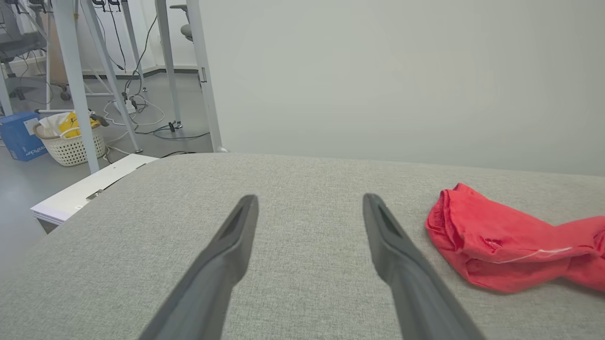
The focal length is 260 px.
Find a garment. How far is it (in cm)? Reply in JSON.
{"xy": [507, 251], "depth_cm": 20.6}
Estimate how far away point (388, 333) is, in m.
0.193
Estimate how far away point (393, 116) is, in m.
0.616
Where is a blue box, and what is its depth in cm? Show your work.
Location: (26, 147)
Edge pixels: (15, 114), (30, 159)
Apparent size = √((30 - 15)² + (159 - 114)²) = 47 px
True size ≈ 21.9 cm
Depth = focal length · true size / apparent size = 260 · 21.9 / 47 = 121.1 cm
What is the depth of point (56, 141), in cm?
113.6
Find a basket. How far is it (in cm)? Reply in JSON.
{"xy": [66, 148], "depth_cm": 115.9}
